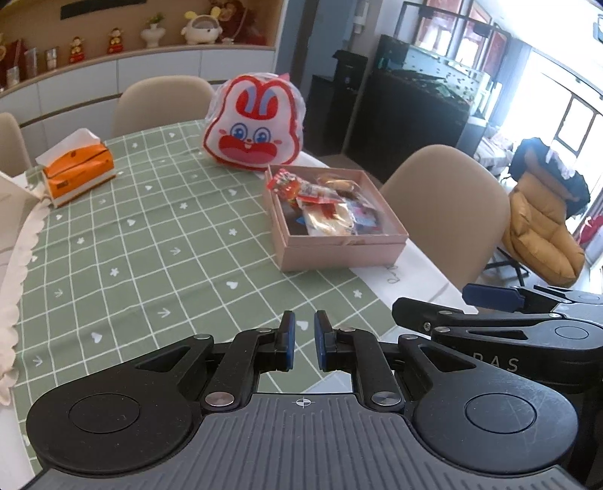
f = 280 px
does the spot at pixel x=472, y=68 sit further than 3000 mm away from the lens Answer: no
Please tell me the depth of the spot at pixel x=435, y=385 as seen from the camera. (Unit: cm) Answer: 6 cm
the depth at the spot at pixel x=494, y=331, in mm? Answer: 96 mm
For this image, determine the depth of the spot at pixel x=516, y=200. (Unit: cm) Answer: 150 cm
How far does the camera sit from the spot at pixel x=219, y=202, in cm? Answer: 49 cm
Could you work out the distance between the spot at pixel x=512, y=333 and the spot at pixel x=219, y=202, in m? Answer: 0.48 m
